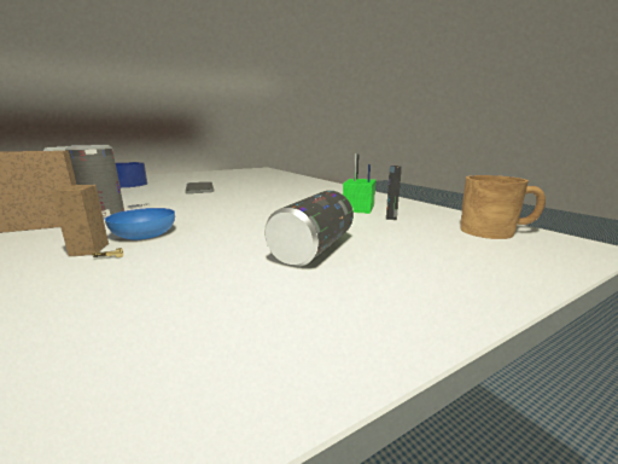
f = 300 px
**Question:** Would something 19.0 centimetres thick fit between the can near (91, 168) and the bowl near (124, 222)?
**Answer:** No.

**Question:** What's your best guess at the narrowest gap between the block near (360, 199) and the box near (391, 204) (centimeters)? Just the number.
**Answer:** 2.9

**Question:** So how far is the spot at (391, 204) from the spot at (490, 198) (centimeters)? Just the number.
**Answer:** 14.4

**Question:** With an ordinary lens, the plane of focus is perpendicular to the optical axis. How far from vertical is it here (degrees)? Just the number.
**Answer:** 18

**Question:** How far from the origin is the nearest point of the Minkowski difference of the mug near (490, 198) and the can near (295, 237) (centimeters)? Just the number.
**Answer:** 16.8

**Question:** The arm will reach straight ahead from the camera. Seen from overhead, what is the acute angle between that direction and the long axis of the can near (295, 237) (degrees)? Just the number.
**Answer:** 27

